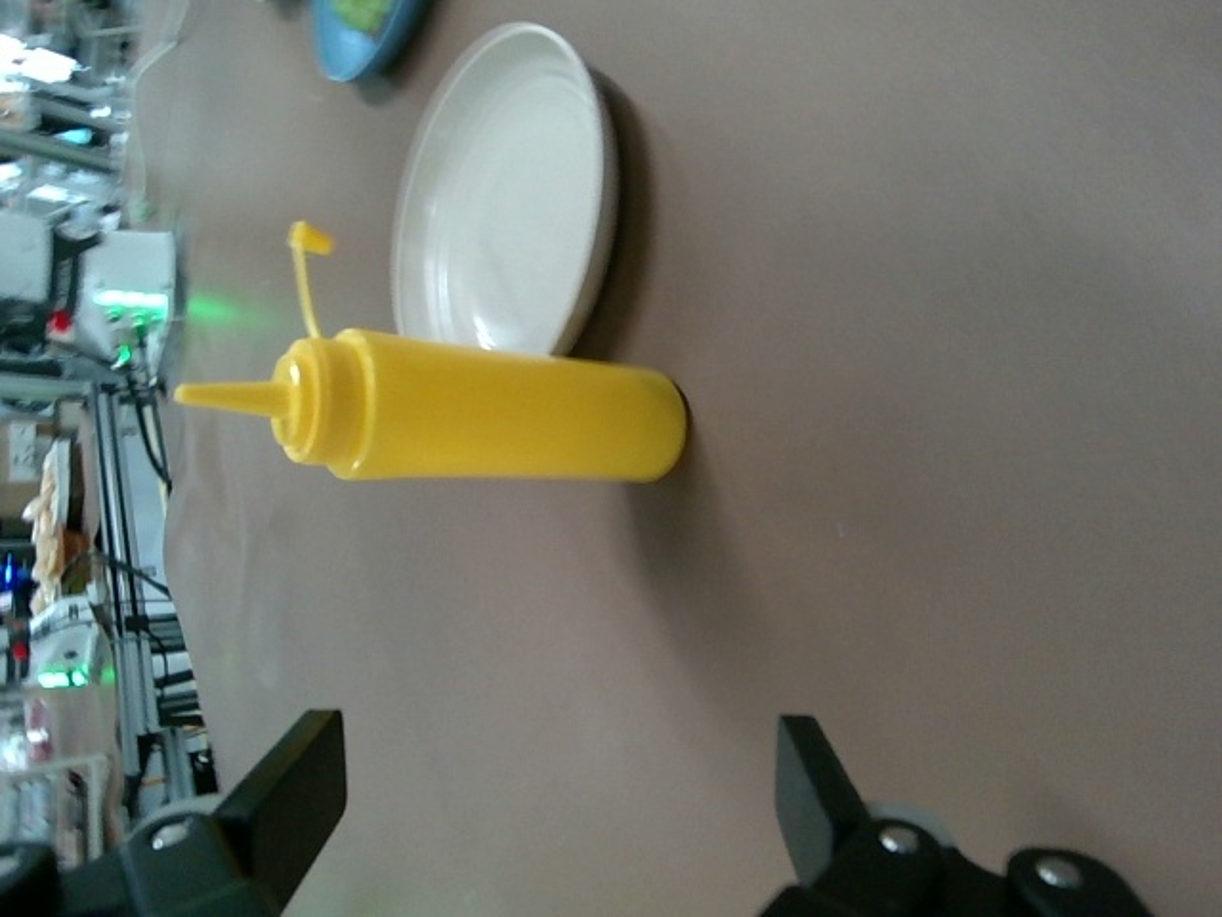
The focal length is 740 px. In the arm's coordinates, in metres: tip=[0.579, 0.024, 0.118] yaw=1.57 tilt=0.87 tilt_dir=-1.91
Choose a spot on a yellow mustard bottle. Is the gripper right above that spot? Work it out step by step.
Yellow mustard bottle: at (371, 405)
Spot straight below the gripper: (845, 673)
Offset right in the image ~ -0.050 m
Offset up in the image ~ 0.079 m
Image right, in the arm's axes = (cos(yaw), sin(yaw)) = (cos(1.57), sin(1.57)) = (0.001, 1.000)
Image up, in the arm's axes = (-sin(yaw), cos(yaw)) = (-1.000, 0.001)
Move = offset right * image right + offset up * image up = -0.050 * (0.001, 1.000) + 0.079 * (-1.000, 0.001) = (-0.079, -0.050) m
New position = tip + move = (0.579, 0.024) + (-0.079, -0.050) = (0.500, -0.026) m
Length of the move = sqrt((-0.079)**2 + (-0.050)**2) = 0.093 m
Lined up (within 0.02 m)? 0.093 >= 0.02, so no
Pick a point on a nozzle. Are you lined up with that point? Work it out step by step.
Nozzle: at (264, 400)
Spot straight below the gripper: (845, 673)
Offset right in the image ~ -0.071 m
Offset up in the image ~ 0.082 m
Image right, in the arm's axes = (cos(yaw), sin(yaw)) = (cos(1.57), sin(1.57)) = (0.001, 1.000)
Image up, in the arm's axes = (-sin(yaw), cos(yaw)) = (-1.000, 0.001)
Move = offset right * image right + offset up * image up = -0.071 * (0.001, 1.000) + 0.082 * (-1.000, 0.001) = (-0.082, -0.071) m
New position = tip + move = (0.579, 0.024) + (-0.082, -0.071) = (0.497, -0.047) m
Length of the move = sqrt((-0.082)**2 + (-0.071)**2) = 0.108 m
Lined up (within 0.02 m)? 0.108 >= 0.02, so no
